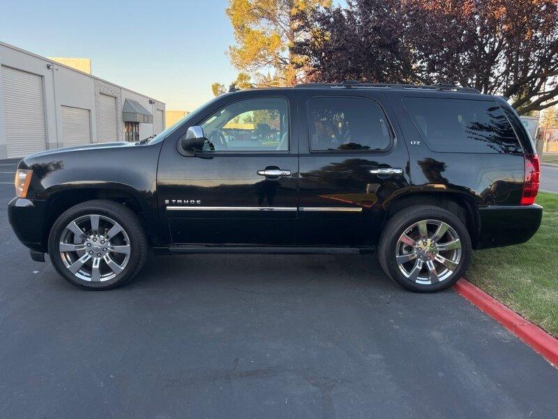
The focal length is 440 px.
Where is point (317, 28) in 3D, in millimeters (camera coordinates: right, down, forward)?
(1013, -4735, 11539)

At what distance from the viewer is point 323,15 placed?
10617mm

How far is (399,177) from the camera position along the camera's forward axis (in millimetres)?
4270

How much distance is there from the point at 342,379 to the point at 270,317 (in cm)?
106

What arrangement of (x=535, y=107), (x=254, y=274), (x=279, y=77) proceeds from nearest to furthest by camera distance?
(x=254, y=274), (x=535, y=107), (x=279, y=77)

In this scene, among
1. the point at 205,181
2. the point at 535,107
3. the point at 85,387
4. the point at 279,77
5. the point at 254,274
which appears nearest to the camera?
the point at 85,387

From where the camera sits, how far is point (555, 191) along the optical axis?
12.8 m

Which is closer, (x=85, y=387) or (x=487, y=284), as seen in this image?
(x=85, y=387)

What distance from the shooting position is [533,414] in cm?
259

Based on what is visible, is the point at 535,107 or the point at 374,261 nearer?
the point at 374,261

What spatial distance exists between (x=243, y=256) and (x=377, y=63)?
6.34 m

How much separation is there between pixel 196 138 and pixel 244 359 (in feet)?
6.52

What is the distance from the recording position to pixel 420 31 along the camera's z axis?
903cm

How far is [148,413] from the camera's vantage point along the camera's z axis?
100 inches

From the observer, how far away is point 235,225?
430 cm

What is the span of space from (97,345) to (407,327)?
8.11 feet

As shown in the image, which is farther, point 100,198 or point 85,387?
point 100,198

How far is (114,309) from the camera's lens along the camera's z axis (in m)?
3.96

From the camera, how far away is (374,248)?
14.9ft

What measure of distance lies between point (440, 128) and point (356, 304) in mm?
1942

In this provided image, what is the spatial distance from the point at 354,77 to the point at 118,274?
7695 millimetres

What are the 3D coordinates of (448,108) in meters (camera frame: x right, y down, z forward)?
(1.71, -1.02, 4.45)

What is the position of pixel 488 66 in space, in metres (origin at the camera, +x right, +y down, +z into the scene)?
(4.22, -2.87, 8.88)
